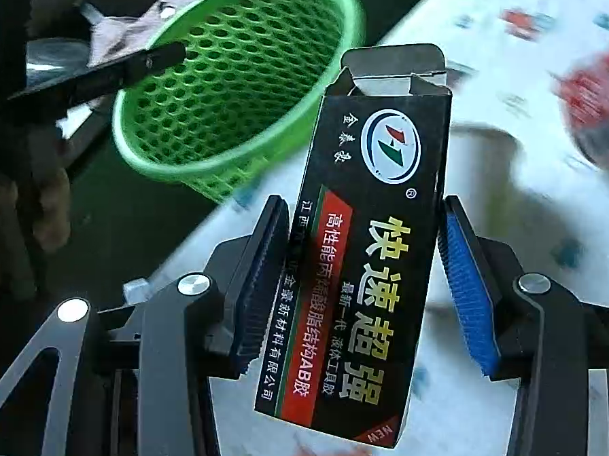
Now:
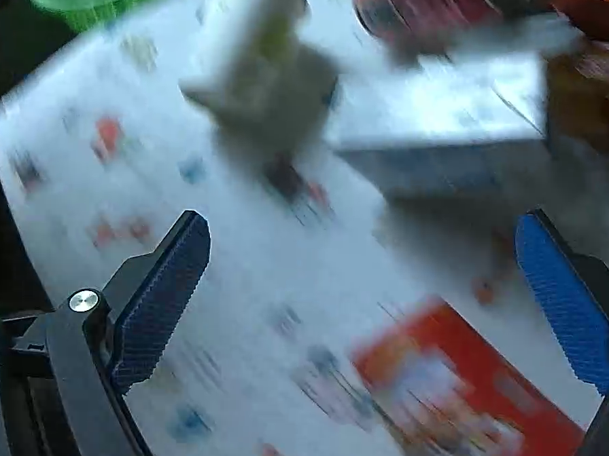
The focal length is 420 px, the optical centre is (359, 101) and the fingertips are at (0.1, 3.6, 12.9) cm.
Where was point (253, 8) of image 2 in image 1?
[473, 176]
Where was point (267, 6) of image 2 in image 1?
[486, 168]
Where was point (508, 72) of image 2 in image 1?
out of view
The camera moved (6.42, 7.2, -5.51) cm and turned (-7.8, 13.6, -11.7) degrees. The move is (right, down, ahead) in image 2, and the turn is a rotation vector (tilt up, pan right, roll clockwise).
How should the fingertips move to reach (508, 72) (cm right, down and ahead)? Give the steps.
Match in image 1: out of view, so can't triangulate
Depth: about 17.1 cm
Right of the camera: about 6.4 cm
Down from the camera: about -1.2 cm
From the fingertips = (right, down, depth) - fingertips = (6.4, -1.2, 17.1) - (0.1, 3.6, 12.9) = (6.3, -4.8, 4.2) cm
Between the fingers? no
